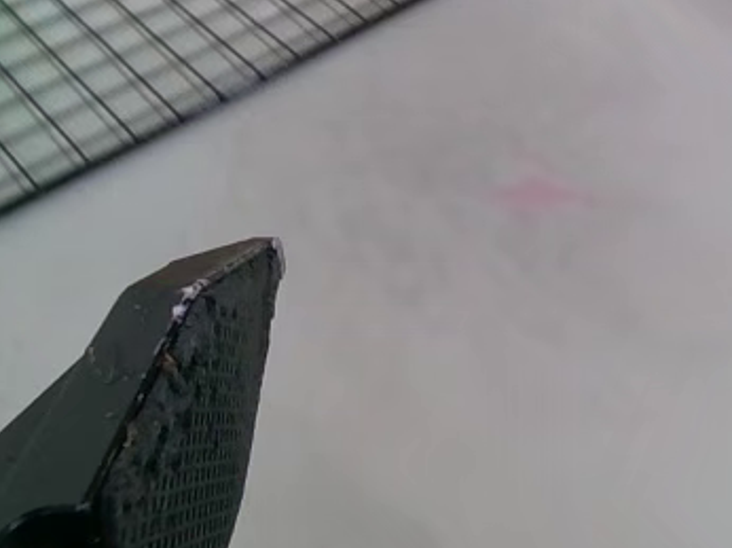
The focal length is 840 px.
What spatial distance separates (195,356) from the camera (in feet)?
0.254

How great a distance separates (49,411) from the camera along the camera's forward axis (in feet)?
0.224

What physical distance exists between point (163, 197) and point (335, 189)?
41 millimetres

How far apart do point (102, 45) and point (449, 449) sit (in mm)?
150

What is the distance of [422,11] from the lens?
255 mm

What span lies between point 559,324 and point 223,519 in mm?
123

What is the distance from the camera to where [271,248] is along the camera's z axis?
0.102 meters

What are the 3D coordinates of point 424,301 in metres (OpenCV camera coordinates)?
(0.014, 0.006, 0.194)

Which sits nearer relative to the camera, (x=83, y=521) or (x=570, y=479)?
(x=83, y=521)

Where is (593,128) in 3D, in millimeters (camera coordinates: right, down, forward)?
(64, -41, 228)

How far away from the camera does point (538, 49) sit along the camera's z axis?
24.6 centimetres

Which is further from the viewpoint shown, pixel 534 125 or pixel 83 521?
pixel 534 125

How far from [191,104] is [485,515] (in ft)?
0.430

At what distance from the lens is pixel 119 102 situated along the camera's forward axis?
0.225 metres

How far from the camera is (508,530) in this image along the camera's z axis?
0.161 m

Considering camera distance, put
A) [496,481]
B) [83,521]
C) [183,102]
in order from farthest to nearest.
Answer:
[183,102]
[496,481]
[83,521]

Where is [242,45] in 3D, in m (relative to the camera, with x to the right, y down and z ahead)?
(-0.035, -0.066, 0.241)

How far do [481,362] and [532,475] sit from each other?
0.090 ft

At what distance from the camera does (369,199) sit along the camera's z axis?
21.0 cm

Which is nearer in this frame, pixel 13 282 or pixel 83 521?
pixel 83 521

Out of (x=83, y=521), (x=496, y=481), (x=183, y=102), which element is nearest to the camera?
(x=83, y=521)

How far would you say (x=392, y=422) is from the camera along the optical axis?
175 millimetres

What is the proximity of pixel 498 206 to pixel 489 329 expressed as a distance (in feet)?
0.120
